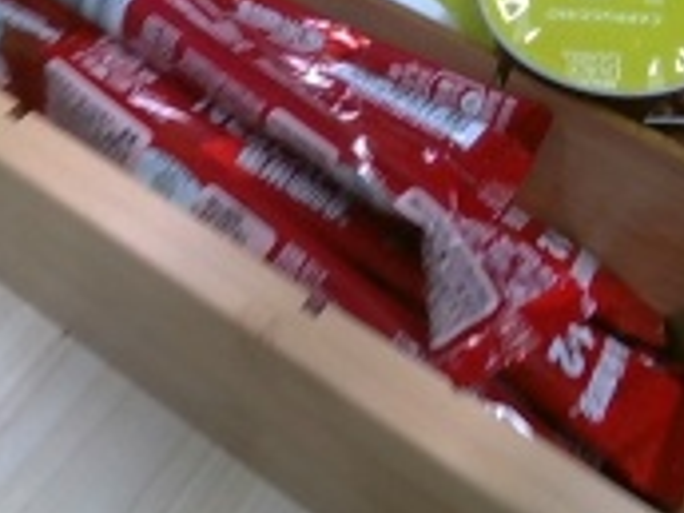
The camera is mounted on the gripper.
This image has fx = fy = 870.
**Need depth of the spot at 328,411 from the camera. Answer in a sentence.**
From the look of it, the spot at 328,411 is 15.1 cm from the camera.

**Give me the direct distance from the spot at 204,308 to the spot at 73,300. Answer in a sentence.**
The spot at 204,308 and the spot at 73,300 sit about 6.0 cm from each other.

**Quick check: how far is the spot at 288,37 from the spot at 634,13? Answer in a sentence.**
In the real scene, the spot at 288,37 and the spot at 634,13 are separated by 7.2 cm, point to point.

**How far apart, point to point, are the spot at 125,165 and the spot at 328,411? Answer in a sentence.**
The spot at 125,165 and the spot at 328,411 sit about 6.0 cm from each other.

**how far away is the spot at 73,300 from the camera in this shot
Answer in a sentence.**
Seen from the camera, the spot at 73,300 lies at a depth of 19.6 cm.

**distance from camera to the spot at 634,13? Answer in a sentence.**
The camera sees the spot at 634,13 at a depth of 17.9 cm.

